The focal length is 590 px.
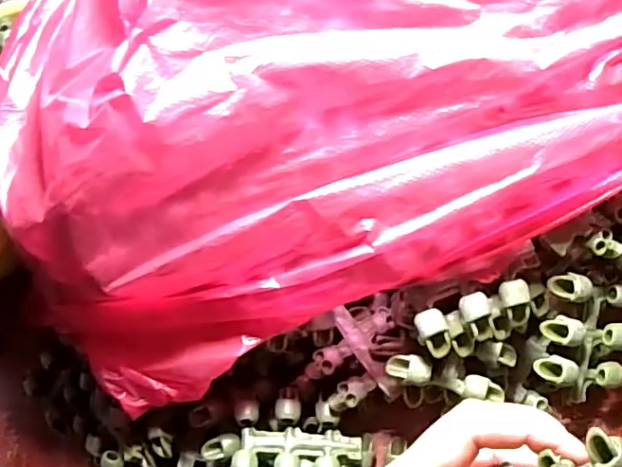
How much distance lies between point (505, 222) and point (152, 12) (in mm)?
169

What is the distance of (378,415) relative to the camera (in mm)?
292

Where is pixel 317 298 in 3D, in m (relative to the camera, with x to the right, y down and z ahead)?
(0.003, 0.028, 0.250)

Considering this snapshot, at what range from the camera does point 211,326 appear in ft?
0.86

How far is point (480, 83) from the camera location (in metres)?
0.22

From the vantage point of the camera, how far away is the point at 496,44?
22.1 centimetres

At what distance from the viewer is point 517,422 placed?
0.19 meters

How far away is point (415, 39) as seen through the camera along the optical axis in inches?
8.61

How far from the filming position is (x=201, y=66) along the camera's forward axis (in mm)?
210

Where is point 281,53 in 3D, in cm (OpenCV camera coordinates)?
(-1.4, -6.6, 21.1)

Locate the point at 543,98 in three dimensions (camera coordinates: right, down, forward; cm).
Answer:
(9.4, -6.0, 22.9)

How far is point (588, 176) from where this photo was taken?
0.24 metres

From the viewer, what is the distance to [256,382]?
302mm
